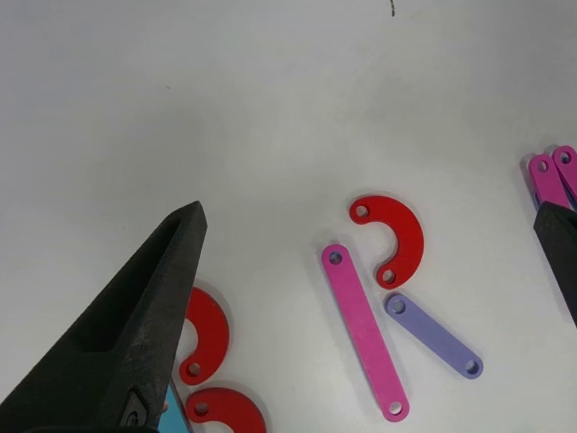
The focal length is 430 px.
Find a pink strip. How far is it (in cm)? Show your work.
Location: (378, 367)
Edges: (329, 245), (399, 420)
Size in pixels = √((399 − 329)² + (420 − 245)²) = 188 px
Actual size ≈ 13.1 cm
Distance = focal length × actual size ÷ size in pixels = 430 × 13.1 ÷ 188 = 30.0 cm
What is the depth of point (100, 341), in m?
0.079
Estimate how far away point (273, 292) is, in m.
0.302
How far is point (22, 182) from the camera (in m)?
0.287
